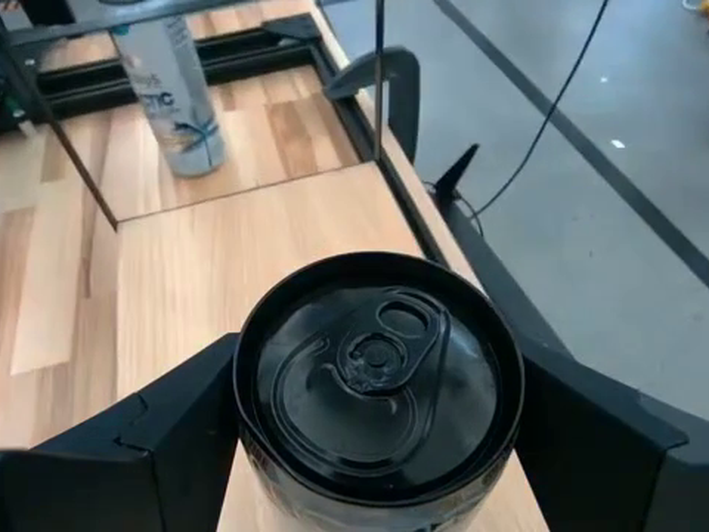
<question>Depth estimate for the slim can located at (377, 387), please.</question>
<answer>0.089 metres</answer>
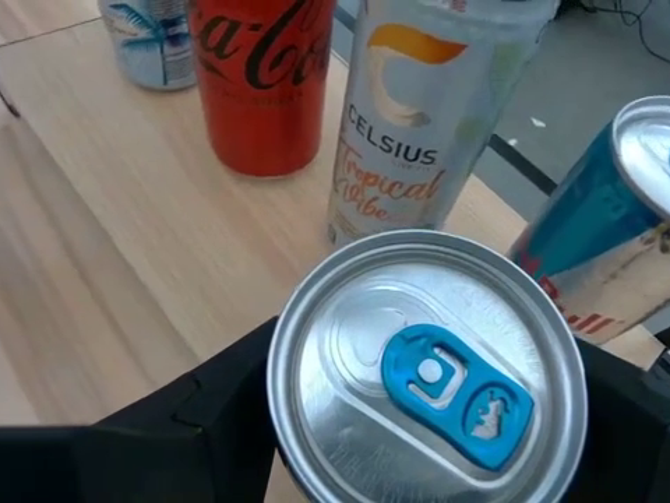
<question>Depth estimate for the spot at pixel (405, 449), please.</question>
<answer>0.067 metres</answer>
